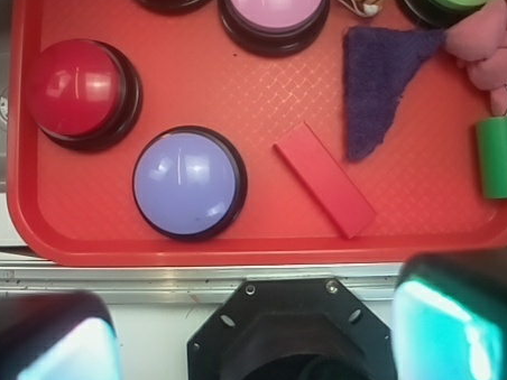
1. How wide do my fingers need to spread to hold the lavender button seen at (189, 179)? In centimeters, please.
7.9 centimeters
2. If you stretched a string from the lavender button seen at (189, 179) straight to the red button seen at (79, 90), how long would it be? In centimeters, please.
9.9 centimeters
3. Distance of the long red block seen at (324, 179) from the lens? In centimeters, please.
27.1 centimeters
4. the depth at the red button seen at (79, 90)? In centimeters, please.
25.2 centimeters
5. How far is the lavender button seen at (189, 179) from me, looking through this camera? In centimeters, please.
24.9 centimeters
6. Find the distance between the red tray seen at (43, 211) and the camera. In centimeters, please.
28.3 centimeters
